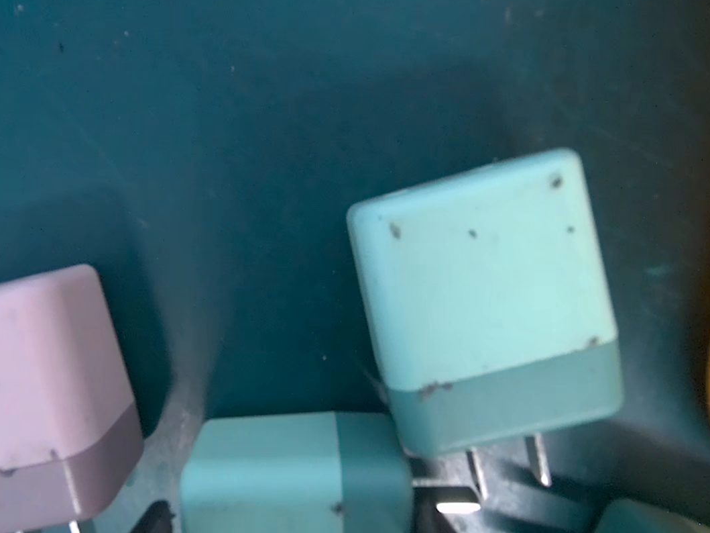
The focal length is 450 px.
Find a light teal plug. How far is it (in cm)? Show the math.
Pixel: (296, 486)
Edges: (182, 515), (411, 515)
Apparent span = 411 - 182 = 229 px
Real span ≈ 4.2 cm
Distance from the camera = focal length × real span / apparent span = 450 × 4.2 / 229 = 8.3 cm
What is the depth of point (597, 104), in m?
0.095
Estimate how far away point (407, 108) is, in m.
0.097
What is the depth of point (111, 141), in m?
0.101
